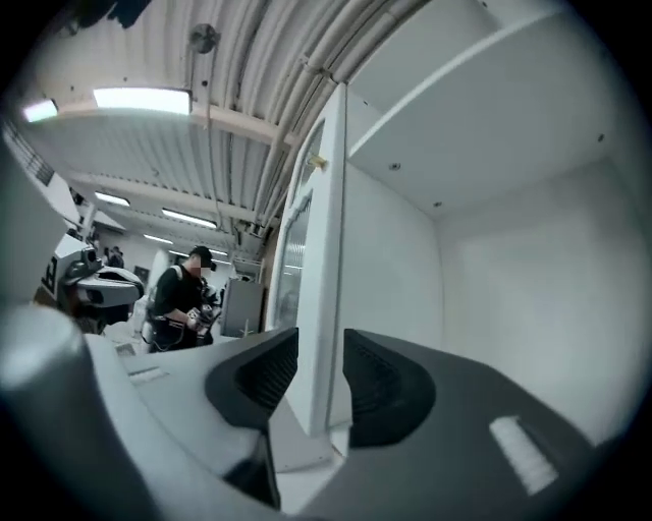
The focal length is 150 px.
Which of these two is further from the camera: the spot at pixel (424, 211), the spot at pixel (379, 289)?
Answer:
The spot at pixel (424, 211) lies farther out.
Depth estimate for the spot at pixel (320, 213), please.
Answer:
The camera is 178 mm from the spot at pixel (320, 213).
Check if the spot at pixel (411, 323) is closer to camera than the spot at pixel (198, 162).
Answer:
yes
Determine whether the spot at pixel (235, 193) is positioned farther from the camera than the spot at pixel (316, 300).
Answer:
yes
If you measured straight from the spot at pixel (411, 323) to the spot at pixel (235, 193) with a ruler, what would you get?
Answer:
2975 mm
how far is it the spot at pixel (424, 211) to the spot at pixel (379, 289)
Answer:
I get 206 mm.
